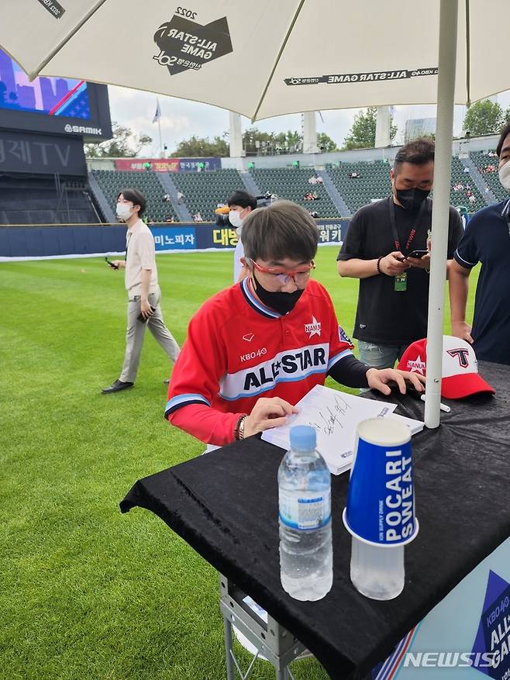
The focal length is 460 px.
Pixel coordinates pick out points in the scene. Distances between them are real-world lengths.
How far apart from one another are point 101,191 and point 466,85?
1147 inches

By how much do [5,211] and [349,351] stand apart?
82.9ft

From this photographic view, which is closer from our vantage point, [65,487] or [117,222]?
[65,487]

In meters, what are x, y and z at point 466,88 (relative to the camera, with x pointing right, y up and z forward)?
(1.06, 1.26, 2.32)

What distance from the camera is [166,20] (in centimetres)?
163

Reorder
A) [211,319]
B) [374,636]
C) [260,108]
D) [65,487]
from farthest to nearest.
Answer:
[65,487] → [260,108] → [211,319] → [374,636]

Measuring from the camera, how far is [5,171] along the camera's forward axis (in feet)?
78.2

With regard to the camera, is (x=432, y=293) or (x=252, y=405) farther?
(x=252, y=405)

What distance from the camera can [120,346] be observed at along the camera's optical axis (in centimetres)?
673

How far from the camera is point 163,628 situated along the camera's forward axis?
207 centimetres

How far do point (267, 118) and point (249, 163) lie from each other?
3757 cm

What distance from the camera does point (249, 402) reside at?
73.7 inches

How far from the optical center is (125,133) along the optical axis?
63906mm

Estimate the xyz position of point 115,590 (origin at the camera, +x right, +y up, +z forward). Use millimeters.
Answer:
(-692, -1238, 2287)

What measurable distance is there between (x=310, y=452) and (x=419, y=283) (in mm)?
2377

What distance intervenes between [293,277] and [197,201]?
103 ft

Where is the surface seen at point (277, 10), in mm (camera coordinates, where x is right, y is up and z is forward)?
(86, 1234, 1733)

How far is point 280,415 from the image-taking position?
1.55m

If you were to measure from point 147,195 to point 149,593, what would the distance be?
30900mm

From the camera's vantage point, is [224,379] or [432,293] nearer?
[432,293]

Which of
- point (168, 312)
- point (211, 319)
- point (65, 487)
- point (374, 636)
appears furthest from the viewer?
point (168, 312)

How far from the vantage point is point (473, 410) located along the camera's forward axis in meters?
1.79

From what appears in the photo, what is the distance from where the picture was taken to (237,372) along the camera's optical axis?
1.81 m
